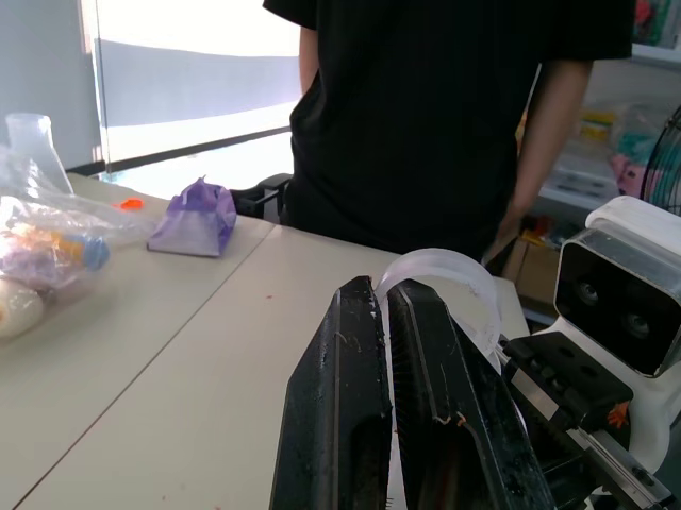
<question>i need the depth for point (x=434, y=86)
Use a full sentence.</question>
<answer>The distance between the lens and point (x=434, y=86) is 59.6 centimetres.</answer>
<question>i need the depth for point (x=194, y=240)
Use a full sentence.</question>
<answer>The distance between the lens and point (x=194, y=240) is 54.6 centimetres.</answer>
<question>i need the depth for point (x=85, y=203)
Use a full sentence.</question>
<answer>The distance between the lens and point (x=85, y=203) is 50.8 centimetres.</answer>
<question>i need the depth for point (x=120, y=141)
Use a full sentence.</question>
<answer>The distance between the lens and point (x=120, y=141) is 98.7 centimetres.</answer>
<question>i need the depth for point (x=483, y=296)
Use a full sentence.</question>
<answer>The distance between the lens and point (x=483, y=296) is 14.1 centimetres.</answer>
<question>i need the depth for point (x=553, y=478)
Use a full sentence.</question>
<answer>The distance between the lens and point (x=553, y=478) is 13.8 centimetres.</answer>
<question>Depth reading at point (x=660, y=295)? Use a full sentence.</question>
<answer>The camera depth at point (x=660, y=295) is 12.1 centimetres.</answer>
<question>how far point (x=660, y=295) from point (x=85, y=203)
Use a full sentence.</question>
<answer>distance from point (x=660, y=295) to point (x=85, y=203) is roughly 56.2 centimetres</answer>
